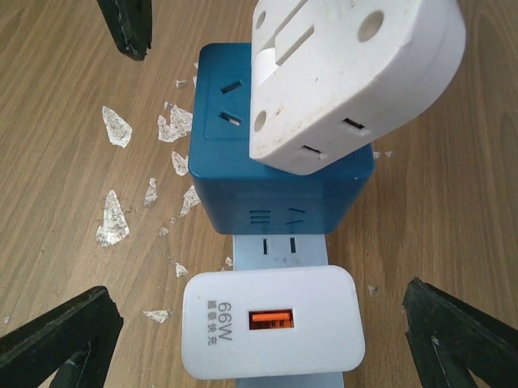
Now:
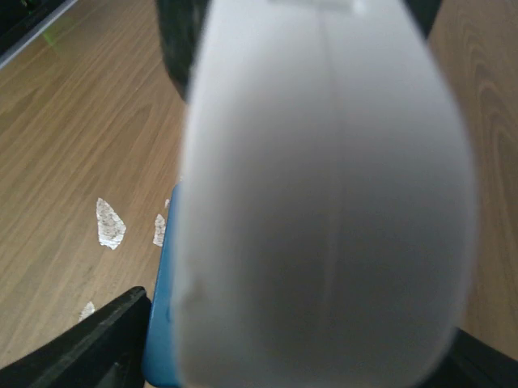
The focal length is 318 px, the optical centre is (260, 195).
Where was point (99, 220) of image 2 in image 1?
[106, 124]
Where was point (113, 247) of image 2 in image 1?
[123, 146]
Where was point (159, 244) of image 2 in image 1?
[164, 139]
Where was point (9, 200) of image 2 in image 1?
[22, 115]
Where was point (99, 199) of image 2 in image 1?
[104, 107]
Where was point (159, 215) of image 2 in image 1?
[161, 115]
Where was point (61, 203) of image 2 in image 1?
[70, 113]
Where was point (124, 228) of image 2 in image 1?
[130, 129]
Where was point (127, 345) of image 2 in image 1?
on the gripper
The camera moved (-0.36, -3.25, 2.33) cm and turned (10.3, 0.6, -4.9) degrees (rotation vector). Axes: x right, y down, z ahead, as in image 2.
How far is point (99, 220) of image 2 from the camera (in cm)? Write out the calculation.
Match in image 1: (106, 124)
Lens distortion: small
Corrected for the turn = (106, 124) rotated by (-10.3, -0.6, 4.9) degrees = (110, 169)
Shift in y = 169 - 220 = -51 px
Pixels from centre = 169 - 195 = -26 px
Depth = (focal length · move down - pixels from centre · move ahead) / shift = (318 · (-3.25) - (-26) · 2.33) / (-51) = (-1033.5 - (-60.58)) / (-51) = -972.92 / (-51) = 19.1 cm
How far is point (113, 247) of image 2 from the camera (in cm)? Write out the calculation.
Match in image 1: (123, 146)
Lens distortion: small
Corrected for the turn = (123, 146) rotated by (-10.3, -0.6, 4.9) degrees = (123, 192)
Shift in y = 192 - 247 = -55 px
Pixels from centre = 192 - 195 = -3 px
Depth = (focal length · move down - pixels from centre · move ahead) / shift = (318 · (-3.25) - (-3) · 2.33) / (-55) = (-1033.5 - (-6.99)) / (-55) = -1026.51 / (-55) = 18.7 cm
